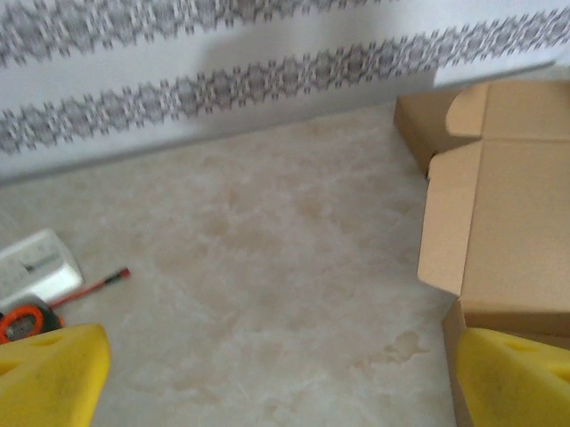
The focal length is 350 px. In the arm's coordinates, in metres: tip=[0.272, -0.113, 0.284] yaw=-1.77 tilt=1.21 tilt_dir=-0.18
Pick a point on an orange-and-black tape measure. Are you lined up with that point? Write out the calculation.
Orange-and-black tape measure: at (26, 321)
Going straight down, the gripper lands: below the image
Error right in the image ≈ -0.280 m
Error up in the image ≈ 0.128 m
Image right, in the arm's axes = (cos(yaw), sin(yaw)) = (cos(-1.77), sin(-1.77)) = (-0.198, -0.980)
Image up, in the arm's axes = (-sin(yaw), cos(yaw)) = (0.980, -0.198)
Move = error right × image right + error up × image up = -0.280 × (-0.198, -0.980) + 0.128 × (0.980, -0.198) = (0.181, 0.249) m
New position = tip + move = (0.272, -0.113) + (0.181, 0.249) = (0.453, 0.136) m
Distance to move = √(0.181² + 0.249²) = 0.308 m
Lined up (within 0.02 m)? 0.308 ≥ 0.02, so no
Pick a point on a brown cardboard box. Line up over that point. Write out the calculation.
Brown cardboard box: at (517, 223)
Going straight down, the gripper lands: below the image
Error right in the image ≈ 0.208 m
Error up in the image ≈ 0.176 m
Image right, in the arm's axes = (cos(yaw), sin(yaw)) = (cos(-1.77), sin(-1.77)) = (-0.198, -0.980)
Image up, in the arm's axes = (-sin(yaw), cos(yaw)) = (0.980, -0.198)
Move = error right × image right + error up × image up = 0.208 × (-0.198, -0.980) + 0.176 × (0.980, -0.198) = (0.131, -0.239) m
New position = tip + move = (0.272, -0.113) + (0.131, -0.239) = (0.403, -0.352) m
Distance to move = √(0.131² + (-0.239)²) = 0.273 m
Lined up before the move (within 0.02 m)? 0.273 ≥ 0.02, so no
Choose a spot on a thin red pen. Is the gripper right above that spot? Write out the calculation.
Thin red pen: at (111, 279)
Going straight down, the gripper lands: below the image
Error right in the image ≈ -0.221 m
Error up in the image ≈ 0.197 m
Image right, in the arm's axes = (cos(yaw), sin(yaw)) = (cos(-1.77), sin(-1.77)) = (-0.198, -0.980)
Image up, in the arm's axes = (-sin(yaw), cos(yaw)) = (0.980, -0.198)
Move = error right × image right + error up × image up = -0.221 × (-0.198, -0.980) + 0.197 × (0.980, -0.198) = (0.237, 0.178) m
New position = tip + move = (0.272, -0.113) + (0.237, 0.178) = (0.509, 0.065) m
Distance to move = √(0.237² + 0.178²) = 0.296 m
Lined up (within 0.02 m)? 0.296 ≥ 0.02, so no
